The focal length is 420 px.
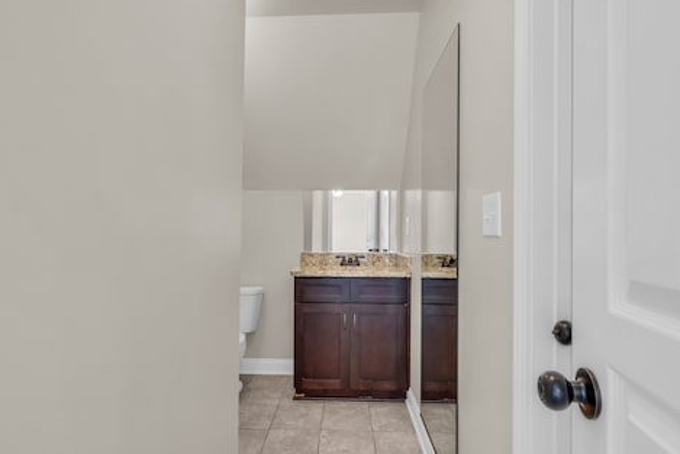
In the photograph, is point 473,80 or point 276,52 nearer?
point 473,80

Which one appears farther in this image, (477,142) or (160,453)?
(477,142)

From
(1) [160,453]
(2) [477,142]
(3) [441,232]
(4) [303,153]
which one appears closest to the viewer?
(1) [160,453]

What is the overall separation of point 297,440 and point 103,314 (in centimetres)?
182

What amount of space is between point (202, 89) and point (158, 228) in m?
0.52

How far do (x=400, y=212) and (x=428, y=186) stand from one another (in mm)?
1180

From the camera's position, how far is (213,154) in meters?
1.44

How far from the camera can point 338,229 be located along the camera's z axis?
139 inches

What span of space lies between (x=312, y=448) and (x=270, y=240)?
1.71 m

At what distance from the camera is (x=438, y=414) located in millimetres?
1968

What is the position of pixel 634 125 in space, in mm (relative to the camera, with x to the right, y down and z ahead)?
(445, -154, 645)

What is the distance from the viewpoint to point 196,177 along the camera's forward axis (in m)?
1.29

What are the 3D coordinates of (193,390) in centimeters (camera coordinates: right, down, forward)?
(-45, 50, 126)

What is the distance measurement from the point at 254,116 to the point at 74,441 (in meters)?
2.70

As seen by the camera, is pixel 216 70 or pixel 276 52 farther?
pixel 276 52

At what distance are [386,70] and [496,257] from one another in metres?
2.08

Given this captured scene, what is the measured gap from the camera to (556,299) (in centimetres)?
91

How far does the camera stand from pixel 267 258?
3.47 meters

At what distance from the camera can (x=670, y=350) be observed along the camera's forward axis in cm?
57

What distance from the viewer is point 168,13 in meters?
1.10

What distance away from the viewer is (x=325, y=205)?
11.5 ft

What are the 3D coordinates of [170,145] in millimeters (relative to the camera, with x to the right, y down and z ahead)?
(-455, -218, 1114)

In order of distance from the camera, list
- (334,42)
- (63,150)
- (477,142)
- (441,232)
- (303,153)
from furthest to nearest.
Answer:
(303,153), (334,42), (441,232), (477,142), (63,150)
